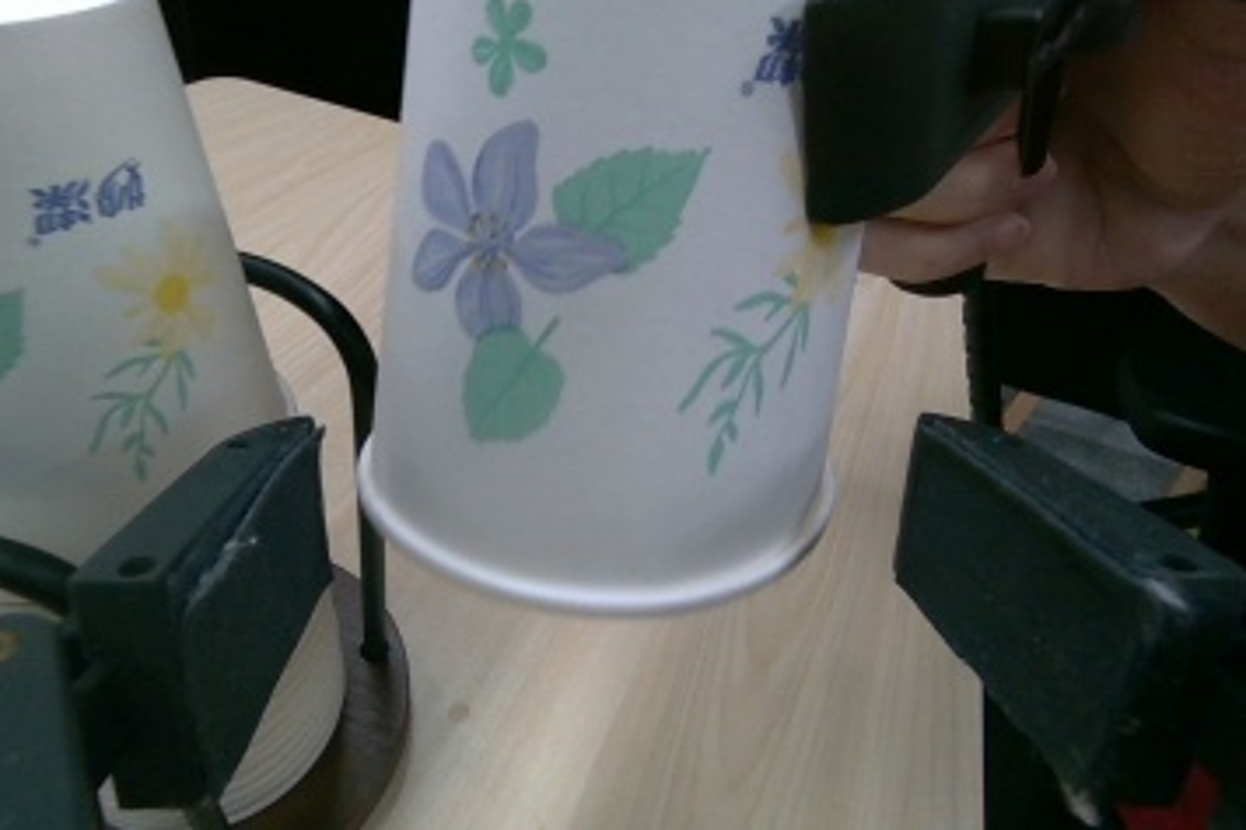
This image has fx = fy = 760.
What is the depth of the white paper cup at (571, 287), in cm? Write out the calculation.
Actual span ≈ 5.4 cm
Endpoints: (389, 268), (845, 317)
Span in pixels = sqrt((845 - 389)^2 + (317 - 268)^2) = 459 px
Distance = focal length * actual span / span in pixels = 760 * 5.4 / 459 = 8.9 cm
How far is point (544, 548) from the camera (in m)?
0.088
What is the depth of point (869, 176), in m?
0.076
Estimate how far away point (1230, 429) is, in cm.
30.3
